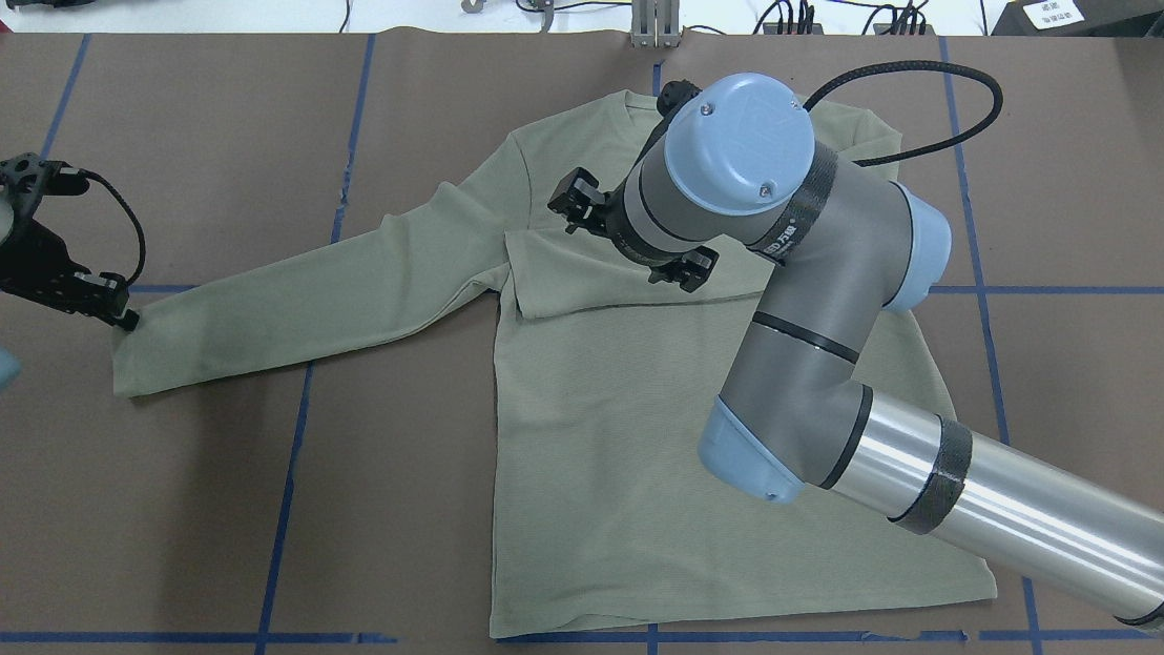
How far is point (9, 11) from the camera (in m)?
1.170
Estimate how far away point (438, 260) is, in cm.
90.7
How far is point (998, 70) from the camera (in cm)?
102.9
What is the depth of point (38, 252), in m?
0.725
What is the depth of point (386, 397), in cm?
84.9
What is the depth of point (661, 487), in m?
0.812
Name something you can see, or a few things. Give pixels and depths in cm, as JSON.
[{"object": "aluminium frame post", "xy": [653, 23], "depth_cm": 98.7}]
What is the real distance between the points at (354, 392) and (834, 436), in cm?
61.3
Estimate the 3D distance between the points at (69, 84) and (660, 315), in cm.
87.3
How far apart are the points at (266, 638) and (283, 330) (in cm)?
34.7
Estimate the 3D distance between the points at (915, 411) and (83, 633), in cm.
84.3
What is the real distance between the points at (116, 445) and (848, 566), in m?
0.822
